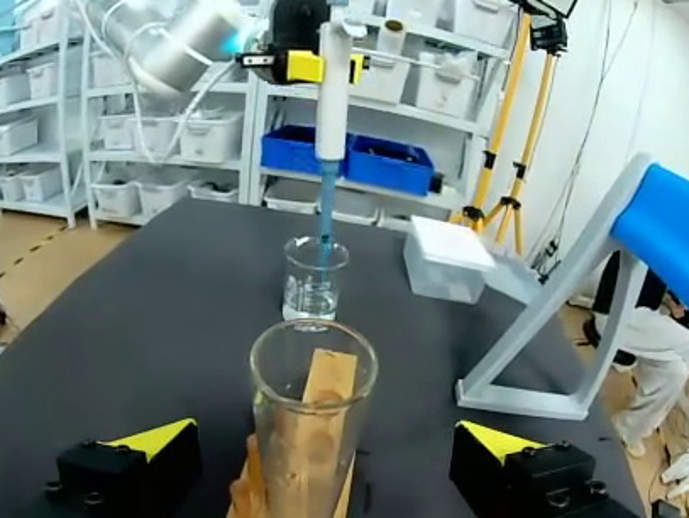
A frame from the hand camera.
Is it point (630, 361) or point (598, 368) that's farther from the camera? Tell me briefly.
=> Point (630, 361).
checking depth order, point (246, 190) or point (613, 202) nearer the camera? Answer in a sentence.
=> Point (613, 202) is in front.
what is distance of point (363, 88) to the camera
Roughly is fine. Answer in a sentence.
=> The camera is 152 cm from point (363, 88).
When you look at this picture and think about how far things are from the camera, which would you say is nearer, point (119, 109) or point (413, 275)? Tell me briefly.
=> Closer: point (413, 275)
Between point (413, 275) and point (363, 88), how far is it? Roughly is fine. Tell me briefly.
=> Straight line: 131 cm.
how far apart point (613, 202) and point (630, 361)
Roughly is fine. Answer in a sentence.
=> It comes to 140 cm.
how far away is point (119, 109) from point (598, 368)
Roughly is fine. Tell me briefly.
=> Best guess: 290 cm.
